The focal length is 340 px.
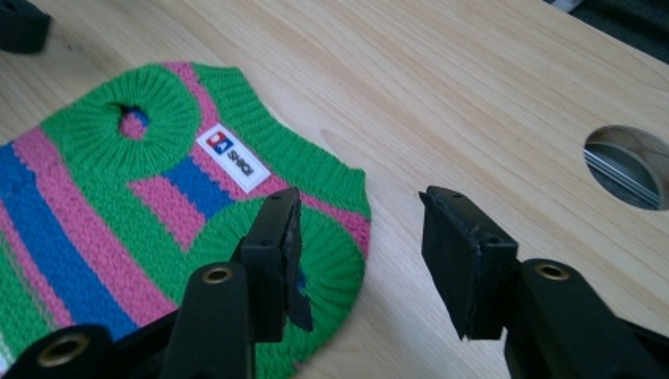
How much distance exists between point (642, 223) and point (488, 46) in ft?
0.411

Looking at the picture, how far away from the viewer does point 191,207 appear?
149 mm

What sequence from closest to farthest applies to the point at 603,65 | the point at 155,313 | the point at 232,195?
the point at 155,313
the point at 232,195
the point at 603,65

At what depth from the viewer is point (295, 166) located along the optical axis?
0.160m

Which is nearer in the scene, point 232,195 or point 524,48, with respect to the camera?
point 232,195

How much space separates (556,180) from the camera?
0.168 metres

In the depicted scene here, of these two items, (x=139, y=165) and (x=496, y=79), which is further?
(x=496, y=79)

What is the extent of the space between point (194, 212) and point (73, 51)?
14.1 cm

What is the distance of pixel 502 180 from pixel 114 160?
185 millimetres

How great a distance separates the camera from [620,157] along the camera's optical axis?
0.177m

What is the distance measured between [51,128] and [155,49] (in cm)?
7.3

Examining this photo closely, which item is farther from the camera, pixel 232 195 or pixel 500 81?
pixel 500 81

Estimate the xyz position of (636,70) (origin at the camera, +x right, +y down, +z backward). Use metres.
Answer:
(0.180, -0.071, -0.202)

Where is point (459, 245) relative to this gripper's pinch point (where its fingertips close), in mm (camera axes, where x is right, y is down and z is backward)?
(19, 6, 36)

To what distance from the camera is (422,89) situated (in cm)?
19.3

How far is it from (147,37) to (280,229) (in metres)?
0.194

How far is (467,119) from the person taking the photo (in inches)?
7.23

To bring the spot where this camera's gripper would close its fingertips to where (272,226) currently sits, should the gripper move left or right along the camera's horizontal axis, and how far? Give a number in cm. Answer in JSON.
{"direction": "left", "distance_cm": 2.3}

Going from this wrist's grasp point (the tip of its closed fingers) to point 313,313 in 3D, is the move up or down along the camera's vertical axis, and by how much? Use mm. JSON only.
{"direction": "down", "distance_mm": 41}

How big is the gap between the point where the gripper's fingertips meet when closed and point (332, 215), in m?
0.038

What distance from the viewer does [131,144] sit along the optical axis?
16.3cm

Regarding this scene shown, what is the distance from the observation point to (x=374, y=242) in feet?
0.497

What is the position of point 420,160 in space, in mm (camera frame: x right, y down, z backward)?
(43, -14, -171)

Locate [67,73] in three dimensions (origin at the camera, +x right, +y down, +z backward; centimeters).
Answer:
(-15.1, -6.5, -19.2)

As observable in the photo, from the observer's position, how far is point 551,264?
67 millimetres

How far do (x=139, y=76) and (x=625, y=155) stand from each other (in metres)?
0.258

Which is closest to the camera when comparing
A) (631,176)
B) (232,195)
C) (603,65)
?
(232,195)
